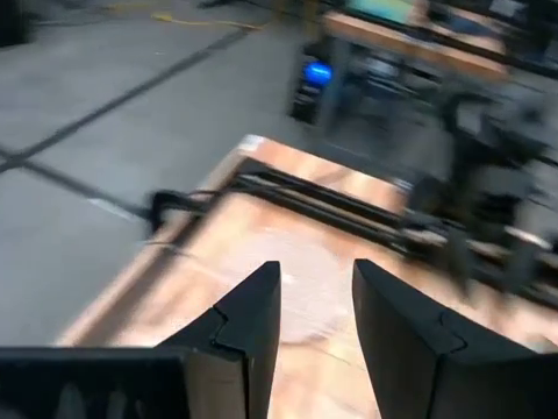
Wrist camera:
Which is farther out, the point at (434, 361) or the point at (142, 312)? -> the point at (142, 312)
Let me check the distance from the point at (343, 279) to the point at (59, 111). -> 235.5 centimetres
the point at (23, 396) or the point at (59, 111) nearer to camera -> the point at (23, 396)
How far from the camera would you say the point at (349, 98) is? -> 282.8 centimetres
